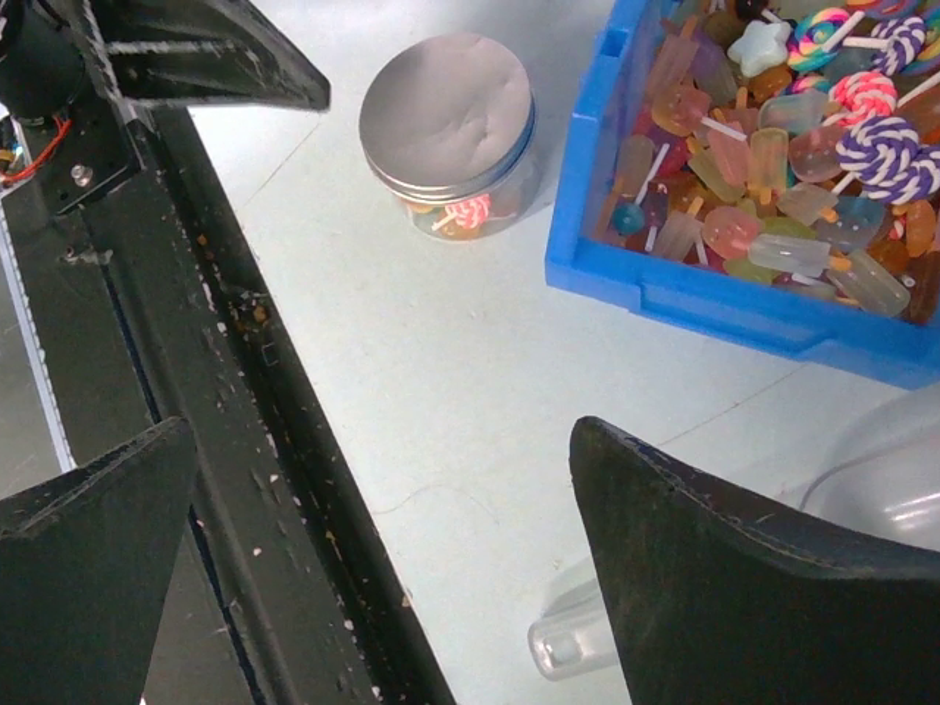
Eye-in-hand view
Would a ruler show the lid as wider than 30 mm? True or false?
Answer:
True.
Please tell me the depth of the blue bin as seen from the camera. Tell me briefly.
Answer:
Estimated at 242 mm.
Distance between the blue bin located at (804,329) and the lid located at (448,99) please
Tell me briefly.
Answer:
~179 mm
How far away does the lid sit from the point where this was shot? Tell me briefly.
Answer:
About 294 mm.
